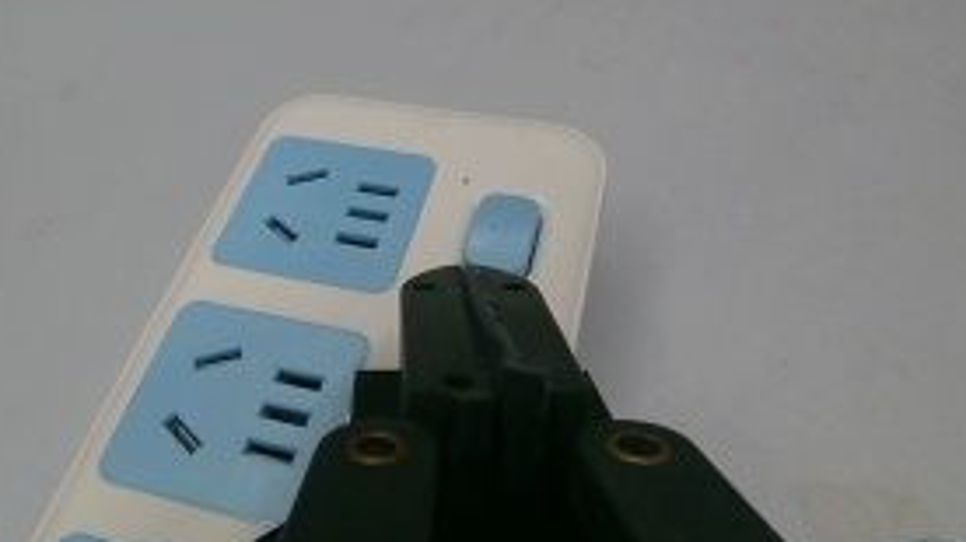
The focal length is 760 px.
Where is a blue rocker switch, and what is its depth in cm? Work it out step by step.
Position in the image: (502, 229)
Edge pixels: (471, 225), (536, 239)
Span in pixels = √((536 − 471)² + (239 − 225)²) = 66 px
Physical span ≈ 1.2 cm
Depth = focal length × physical span ÷ span in pixels = 760 × 1.2 ÷ 66 = 13.8 cm
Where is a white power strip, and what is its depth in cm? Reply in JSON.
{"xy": [568, 201], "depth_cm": 13.8}
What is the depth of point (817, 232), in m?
0.16
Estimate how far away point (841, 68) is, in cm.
19.2
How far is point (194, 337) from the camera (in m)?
0.13
